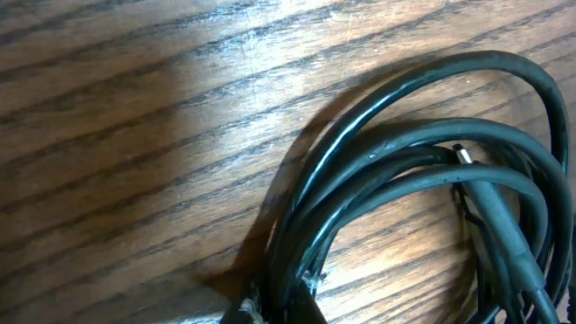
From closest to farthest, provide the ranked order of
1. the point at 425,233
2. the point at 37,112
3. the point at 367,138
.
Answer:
the point at 37,112
the point at 367,138
the point at 425,233

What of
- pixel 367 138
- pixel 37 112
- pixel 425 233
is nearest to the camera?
pixel 37 112

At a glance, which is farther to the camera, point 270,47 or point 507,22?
point 507,22

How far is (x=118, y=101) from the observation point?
7.4 cm

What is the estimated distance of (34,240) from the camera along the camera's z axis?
0.07m

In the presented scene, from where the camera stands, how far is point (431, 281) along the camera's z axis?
0.403 feet

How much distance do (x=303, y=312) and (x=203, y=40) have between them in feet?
0.19

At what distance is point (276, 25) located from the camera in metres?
0.08

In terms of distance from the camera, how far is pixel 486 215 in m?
0.11

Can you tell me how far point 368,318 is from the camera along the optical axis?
0.12 meters

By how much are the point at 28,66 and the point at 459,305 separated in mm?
141

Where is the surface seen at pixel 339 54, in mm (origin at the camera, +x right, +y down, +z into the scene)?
(12, -25, 90)

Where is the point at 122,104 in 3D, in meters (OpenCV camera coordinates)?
(-0.033, -0.011, 0.074)

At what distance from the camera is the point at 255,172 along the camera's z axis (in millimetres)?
89

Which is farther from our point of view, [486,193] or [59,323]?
[486,193]

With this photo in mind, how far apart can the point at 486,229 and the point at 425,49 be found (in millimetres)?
57

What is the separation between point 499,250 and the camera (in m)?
0.11

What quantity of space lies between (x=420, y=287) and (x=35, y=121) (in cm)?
11.4

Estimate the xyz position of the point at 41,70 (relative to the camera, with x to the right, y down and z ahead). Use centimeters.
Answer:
(-4.5, -1.7, 6.8)

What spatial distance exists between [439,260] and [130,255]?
0.09 metres

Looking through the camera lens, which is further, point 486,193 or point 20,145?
point 486,193

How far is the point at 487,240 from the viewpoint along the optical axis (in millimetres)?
115
